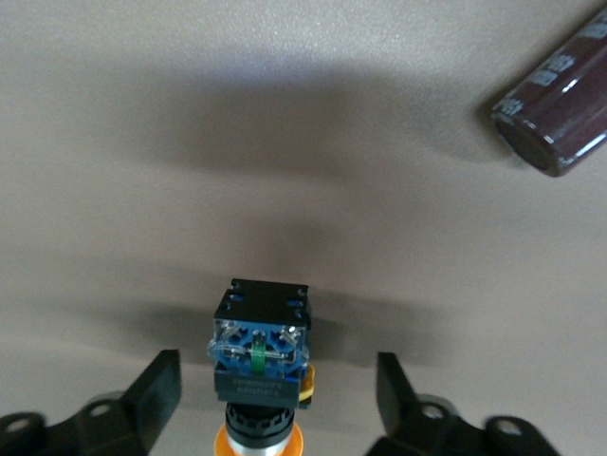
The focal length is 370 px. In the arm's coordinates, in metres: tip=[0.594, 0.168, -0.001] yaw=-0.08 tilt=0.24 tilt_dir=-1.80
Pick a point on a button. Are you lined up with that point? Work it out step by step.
Button: at (260, 356)
Spot straight below the gripper: (281, 363)
Error right in the image ≈ -0.005 m
Error up in the image ≈ 0.023 m
Image right, in the arm's axes = (cos(yaw), sin(yaw)) = (cos(-0.08), sin(-0.08)) = (0.997, -0.080)
Image up, in the arm's axes = (-sin(yaw), cos(yaw)) = (0.080, 0.997)
Move = error right × image right + error up × image up = -0.005 × (0.997, -0.080) + 0.023 × (0.080, 0.997) = (-0.003, 0.023) m
Target = tip + move = (0.594, 0.168) + (-0.003, 0.023) = (0.591, 0.191) m
Distance to move = √((-0.003)² + 0.023²) = 0.023 m
Lined up (within 0.02 m)? 0.023 ≥ 0.02, so no
